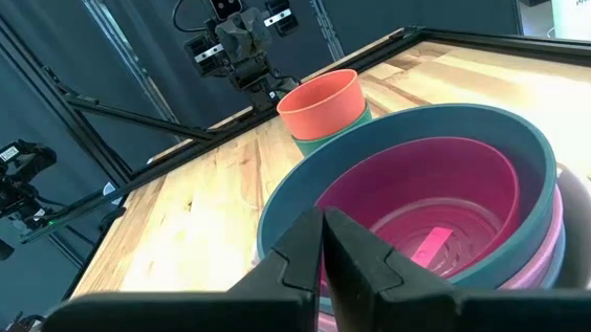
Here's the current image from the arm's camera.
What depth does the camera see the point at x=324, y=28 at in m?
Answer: 1.383
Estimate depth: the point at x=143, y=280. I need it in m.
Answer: 0.434
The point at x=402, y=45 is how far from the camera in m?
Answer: 0.740
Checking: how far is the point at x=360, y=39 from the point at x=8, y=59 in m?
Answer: 1.181
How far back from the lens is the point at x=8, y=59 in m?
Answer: 0.618
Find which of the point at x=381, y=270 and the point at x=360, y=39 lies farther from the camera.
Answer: point at x=360, y=39
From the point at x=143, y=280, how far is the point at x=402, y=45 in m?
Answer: 0.666
